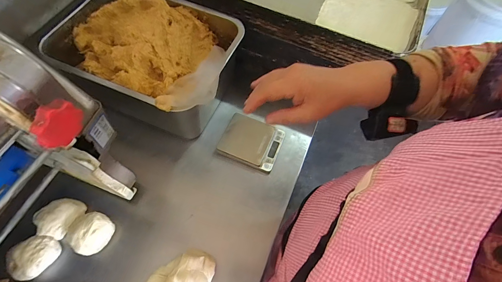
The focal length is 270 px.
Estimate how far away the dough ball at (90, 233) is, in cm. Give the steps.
Edge pixels: (107, 216), (73, 251)
Actual size: about 8.6 cm
Size in pixels = sqrt((107 - 73)^2 + (251 - 216)^2) = 49 px
Depth = focal length * actual size / size in pixels = 270 * 8.6 / 49 = 47.4 cm
